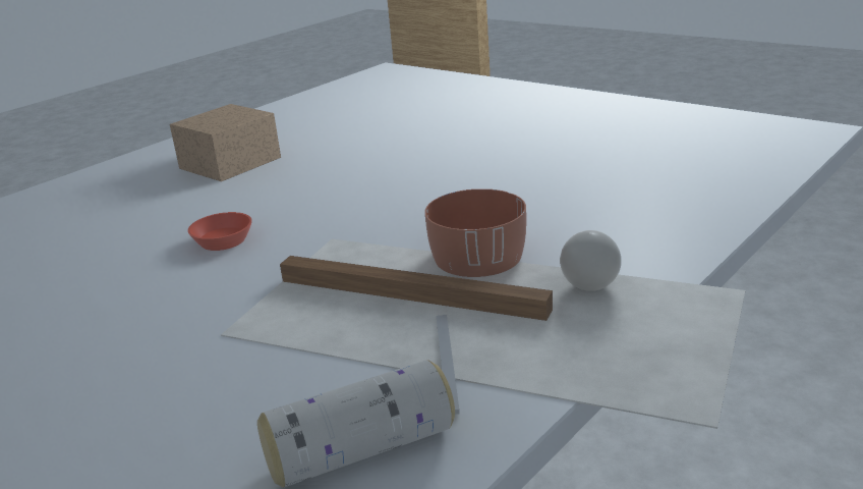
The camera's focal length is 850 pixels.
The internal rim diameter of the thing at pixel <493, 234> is 10 centimetres.
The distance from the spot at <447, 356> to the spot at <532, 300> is 10 centimetres.
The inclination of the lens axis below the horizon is 26 deg.
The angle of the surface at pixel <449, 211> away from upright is 3 deg.
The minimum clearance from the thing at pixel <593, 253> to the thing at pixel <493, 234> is 5 centimetres.
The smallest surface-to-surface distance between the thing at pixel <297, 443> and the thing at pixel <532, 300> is 14 centimetres.
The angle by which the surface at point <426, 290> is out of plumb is 0 deg.
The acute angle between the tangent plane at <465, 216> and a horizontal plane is 84 deg.
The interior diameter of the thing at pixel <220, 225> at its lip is 7 centimetres.
